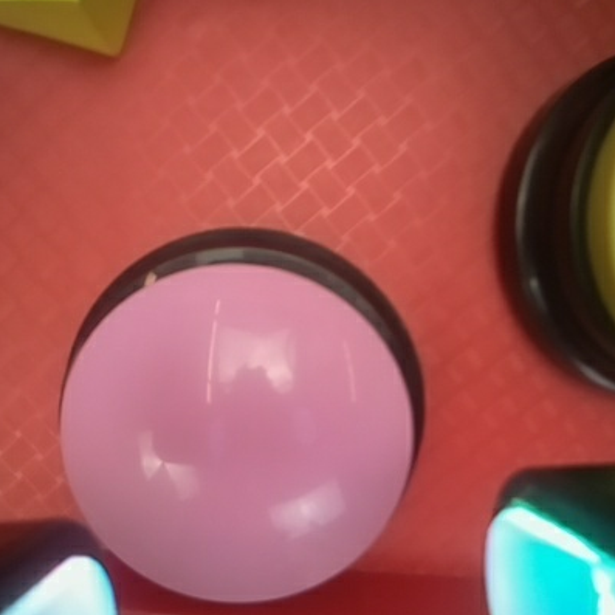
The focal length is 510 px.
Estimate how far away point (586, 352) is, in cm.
12.0
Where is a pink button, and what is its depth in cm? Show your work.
Location: (236, 422)
Edge pixels: (82, 510), (393, 354)
Size in the image = √((393 - 82)² + (510 - 354)²) = 348 px
Real size ≈ 7.0 cm
Depth = focal length · real size / size in the image = 510 · 7.0 / 348 = 10.3 cm
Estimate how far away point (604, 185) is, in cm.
9.9
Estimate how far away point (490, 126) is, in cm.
12.5
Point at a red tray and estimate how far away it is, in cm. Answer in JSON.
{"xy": [13, 164], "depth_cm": 12.3}
